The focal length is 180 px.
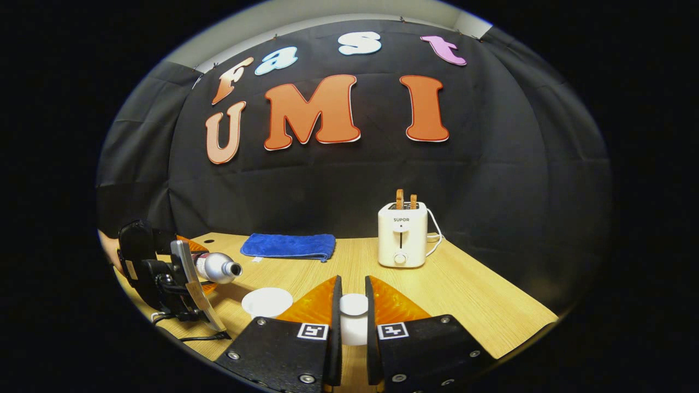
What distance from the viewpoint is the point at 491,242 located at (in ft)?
1.694

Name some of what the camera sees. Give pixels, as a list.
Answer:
- lid [354,305]

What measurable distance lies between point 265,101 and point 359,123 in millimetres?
423

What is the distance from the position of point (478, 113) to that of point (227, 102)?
110.9cm

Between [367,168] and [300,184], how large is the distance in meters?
0.249

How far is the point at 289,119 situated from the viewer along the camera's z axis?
553mm

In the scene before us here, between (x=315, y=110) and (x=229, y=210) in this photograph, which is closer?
(x=315, y=110)

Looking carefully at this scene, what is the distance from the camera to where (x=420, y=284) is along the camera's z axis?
0.310 m

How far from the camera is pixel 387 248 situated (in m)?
0.399

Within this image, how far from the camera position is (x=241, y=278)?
350 mm

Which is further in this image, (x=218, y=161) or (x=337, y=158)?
(x=218, y=161)

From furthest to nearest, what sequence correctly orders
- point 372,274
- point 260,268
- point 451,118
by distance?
point 451,118, point 260,268, point 372,274

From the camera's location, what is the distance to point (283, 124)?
1.842 feet

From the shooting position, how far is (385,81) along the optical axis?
0.469 meters

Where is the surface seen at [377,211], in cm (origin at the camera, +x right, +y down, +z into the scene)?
(9.2, 4.2, 60.7)

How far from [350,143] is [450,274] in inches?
20.71

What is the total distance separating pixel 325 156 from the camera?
0.575 m

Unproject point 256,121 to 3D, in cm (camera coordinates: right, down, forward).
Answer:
(-39.2, -37.5, 57.0)
